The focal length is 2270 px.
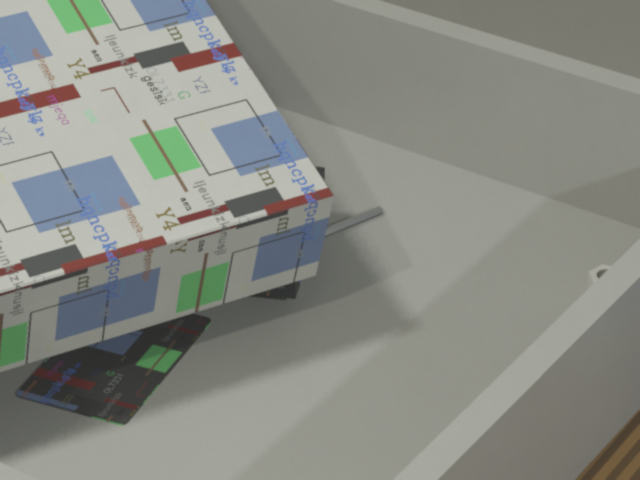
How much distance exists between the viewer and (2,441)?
0.954m

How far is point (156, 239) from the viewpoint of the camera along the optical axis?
93.9 cm

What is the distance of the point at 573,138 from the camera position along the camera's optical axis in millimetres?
1089

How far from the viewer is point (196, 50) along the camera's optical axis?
101.5 cm

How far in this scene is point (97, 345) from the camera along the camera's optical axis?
1.011 meters

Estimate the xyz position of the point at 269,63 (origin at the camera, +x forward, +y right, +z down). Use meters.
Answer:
(1.180, -0.026, -0.092)

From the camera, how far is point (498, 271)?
1.061m

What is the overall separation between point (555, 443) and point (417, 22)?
286mm

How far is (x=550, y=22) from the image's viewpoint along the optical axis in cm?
266.8

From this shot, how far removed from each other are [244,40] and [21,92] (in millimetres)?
224

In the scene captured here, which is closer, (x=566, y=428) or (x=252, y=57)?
(x=566, y=428)

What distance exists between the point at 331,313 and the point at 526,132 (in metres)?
0.147

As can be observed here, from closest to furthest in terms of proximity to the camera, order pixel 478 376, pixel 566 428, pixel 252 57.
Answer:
1. pixel 566 428
2. pixel 478 376
3. pixel 252 57

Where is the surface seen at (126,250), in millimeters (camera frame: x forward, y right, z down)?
(933, -80, 4)

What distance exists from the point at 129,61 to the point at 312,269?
4.83 inches

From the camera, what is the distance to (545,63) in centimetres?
108.0

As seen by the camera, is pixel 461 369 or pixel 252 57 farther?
pixel 252 57

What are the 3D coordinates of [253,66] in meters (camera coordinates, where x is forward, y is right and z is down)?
(1.188, -0.035, -0.091)

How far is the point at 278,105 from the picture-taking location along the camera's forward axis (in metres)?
1.191

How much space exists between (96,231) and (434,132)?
0.838ft

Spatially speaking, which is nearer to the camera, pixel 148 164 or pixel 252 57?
pixel 148 164

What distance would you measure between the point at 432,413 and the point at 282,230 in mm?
101

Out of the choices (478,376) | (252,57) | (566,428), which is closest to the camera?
(566,428)
